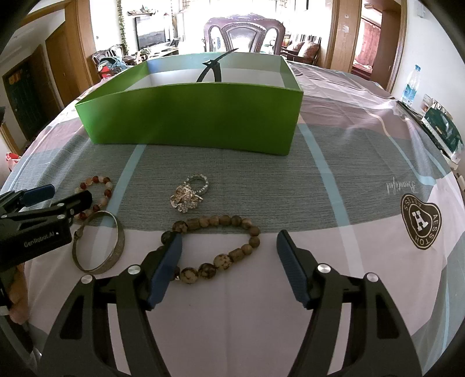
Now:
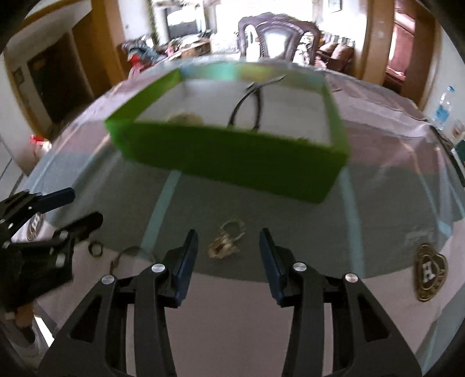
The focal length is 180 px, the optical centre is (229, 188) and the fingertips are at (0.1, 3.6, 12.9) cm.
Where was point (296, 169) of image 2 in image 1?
[255, 114]
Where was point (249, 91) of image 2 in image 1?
[207, 66]
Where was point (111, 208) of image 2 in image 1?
[78, 186]
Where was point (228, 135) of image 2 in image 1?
[190, 87]
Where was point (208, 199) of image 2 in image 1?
[172, 162]
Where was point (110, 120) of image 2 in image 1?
[82, 103]
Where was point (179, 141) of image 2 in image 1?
[144, 105]
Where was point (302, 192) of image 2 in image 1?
[265, 143]
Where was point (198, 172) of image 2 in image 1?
[162, 140]
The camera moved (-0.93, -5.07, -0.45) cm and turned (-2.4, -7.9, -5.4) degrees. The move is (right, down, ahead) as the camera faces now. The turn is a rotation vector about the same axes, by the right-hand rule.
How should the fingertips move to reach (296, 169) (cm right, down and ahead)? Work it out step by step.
In image 1: (255, 114)
Lens distortion: small
Corrected for the turn = (255, 114) rotated by (2.4, 7.9, 5.4) degrees = (289, 107)
Shift in y = 107 - 169 = -62 px
Pixels from centre = 107 - 188 = -81 px
Depth = (focal length · move down - pixels from centre · move ahead) / shift = (180 · (-5.07) - (-81) · (-0.45)) / (-62) = (-912.6 - 36.45) / (-62) = -949.05 / (-62) = 15.3 cm
Right of the camera ≈ 6.0 cm
Down from the camera ≈ -1.8 cm
From the fingertips = (right, down, depth) - fingertips = (6.0, -1.8, 15.3) - (0.1, 3.6, 12.9) = (5.9, -5.4, 2.4) cm
Would closing now pinch that exact spot? no
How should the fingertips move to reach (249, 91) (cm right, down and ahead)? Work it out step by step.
In image 1: (207, 66)
Lens distortion: too large to triangulate
Depth ≈ 18.2 cm
Right of the camera ≈ 2.2 cm
Down from the camera ≈ -11.1 cm
From the fingertips = (right, down, depth) - fingertips = (2.2, -11.1, 18.2) - (0.1, 3.6, 12.9) = (2.1, -14.7, 5.3) cm
Would closing now pinch that exact spot? no
